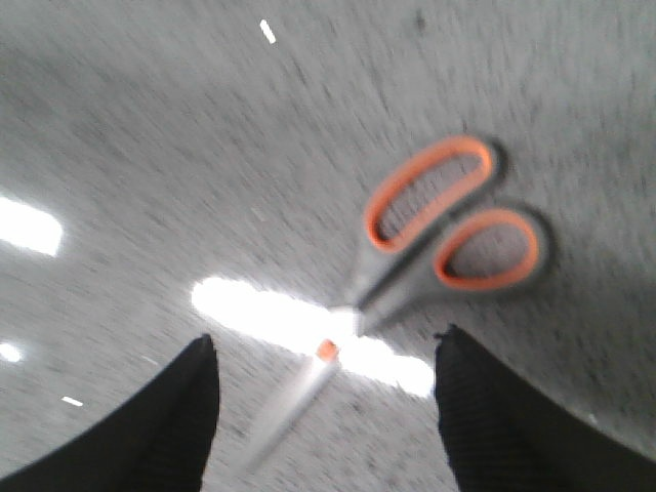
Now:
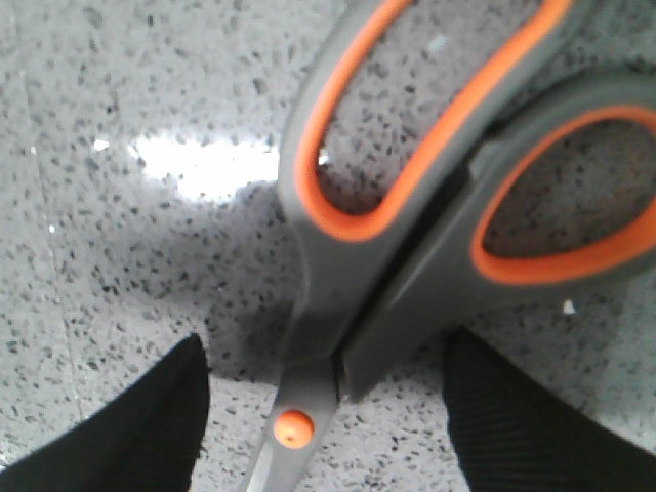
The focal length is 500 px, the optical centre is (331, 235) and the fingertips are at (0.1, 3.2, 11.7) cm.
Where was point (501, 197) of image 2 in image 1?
[453, 245]
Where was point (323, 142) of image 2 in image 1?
[383, 212]
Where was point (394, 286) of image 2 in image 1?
[396, 276]
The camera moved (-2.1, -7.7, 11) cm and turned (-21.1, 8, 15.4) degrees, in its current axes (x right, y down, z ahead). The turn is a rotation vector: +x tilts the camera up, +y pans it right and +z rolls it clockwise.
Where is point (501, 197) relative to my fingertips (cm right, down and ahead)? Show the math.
In image 1: (453, 245)
Lens distortion: small
Corrected for the turn = (453, 245) rotated by (21.1, -8, -15.4) degrees = (360, 32)
Disparity in y = 32 - 197 = -165 px
Pixels from centre = 32 - 235 = -203 px
Depth = (focal length · move down - pixels from centre · move ahead) / disparity = (500 · (-7.7) - (-203) · 11) / (-165) = (-3850 - (-2233)) / (-165) = -1617 / (-165) = 9.8 cm
Right of the camera = (x - centre x) · depth / focal length = (501 - 331) · 9.8 / 500 = 3.3 cm
Down from the camera = (y - centre y) · depth / focal length = (197 - 235) · 9.8 / 500 = -0.7 cm
From the fingertips = (right, down, depth) - fingertips = (3.3, -0.7, 9.8) - (0.1, 3.2, 11.7) = (3.2, -3.9, -1.9) cm
Would closing now pinch that exact spot? no
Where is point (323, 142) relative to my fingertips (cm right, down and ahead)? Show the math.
In image 1: (383, 212)
Lens distortion: small
Corrected for the turn = (383, 212) rotated by (21.1, -8, -15.4) degrees = (279, 13)
Disparity in y = 13 - 142 = -129 px
Pixels from centre = 13 - 235 = -222 px
Depth = (focal length · move down - pixels from centre · move ahead) / disparity = (500 · (-7.7) - (-222) · 11) / (-129) = (-3850 - (-2442)) / (-129) = -1408 / (-129) = 10.9 cm
Right of the camera = (x - centre x) · depth / focal length = (323 - 331) · 10.9 / 500 = -0.2 cm
Down from the camera = (y - centre y) · depth / focal length = (142 - 235) · 10.9 / 500 = -2.0 cm
From the fingertips = (right, down, depth) - fingertips = (-0.2, -2.0, 10.9) - (0.1, 3.2, 11.7) = (-0.3, -5.2, -0.8) cm
Would closing now pinch that exact spot? no
